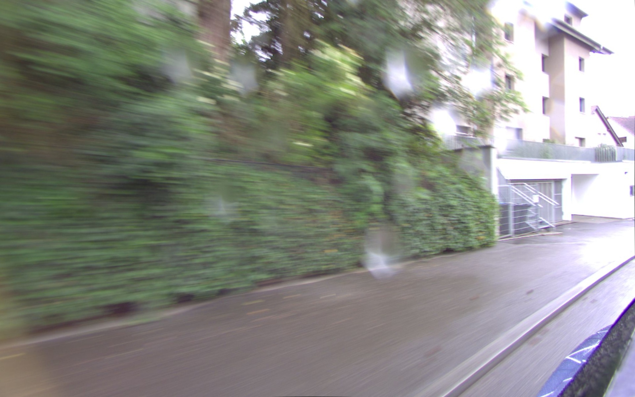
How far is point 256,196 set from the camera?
455cm

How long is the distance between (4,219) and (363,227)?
480 centimetres

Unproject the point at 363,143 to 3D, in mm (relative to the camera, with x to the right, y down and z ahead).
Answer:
(944, -932, 6158)

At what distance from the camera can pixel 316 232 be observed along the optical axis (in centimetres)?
519

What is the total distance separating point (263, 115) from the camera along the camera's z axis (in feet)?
16.8

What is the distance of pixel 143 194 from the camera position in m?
3.69

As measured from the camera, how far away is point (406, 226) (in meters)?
6.73

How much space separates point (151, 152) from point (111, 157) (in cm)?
75

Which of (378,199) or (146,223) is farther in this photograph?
(378,199)

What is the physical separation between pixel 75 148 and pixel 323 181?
340 cm

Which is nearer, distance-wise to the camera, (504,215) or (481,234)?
(481,234)

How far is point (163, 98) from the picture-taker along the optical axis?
3064 mm

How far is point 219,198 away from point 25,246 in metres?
1.94

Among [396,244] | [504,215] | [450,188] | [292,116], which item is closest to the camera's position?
[292,116]

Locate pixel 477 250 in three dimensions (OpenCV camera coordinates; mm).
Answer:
(4075, 1329, 8145)

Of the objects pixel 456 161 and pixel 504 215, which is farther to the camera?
pixel 504 215

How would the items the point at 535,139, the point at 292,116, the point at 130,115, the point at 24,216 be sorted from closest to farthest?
1. the point at 24,216
2. the point at 130,115
3. the point at 292,116
4. the point at 535,139

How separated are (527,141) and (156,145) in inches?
709

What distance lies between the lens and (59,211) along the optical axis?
122 inches

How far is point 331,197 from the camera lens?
5.60m

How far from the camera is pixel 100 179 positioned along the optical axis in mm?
3367

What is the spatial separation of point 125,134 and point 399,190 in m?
4.69

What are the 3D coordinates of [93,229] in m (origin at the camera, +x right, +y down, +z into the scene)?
(-2.19, 0.33, 3.28)
